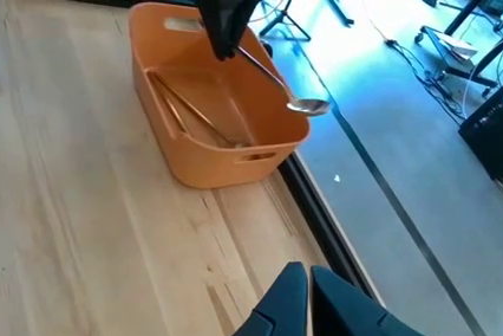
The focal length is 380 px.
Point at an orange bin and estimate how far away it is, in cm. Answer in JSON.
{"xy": [229, 90], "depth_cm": 49.2}
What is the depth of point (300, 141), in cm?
38.1
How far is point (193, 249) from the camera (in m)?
0.357
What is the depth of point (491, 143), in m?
2.587
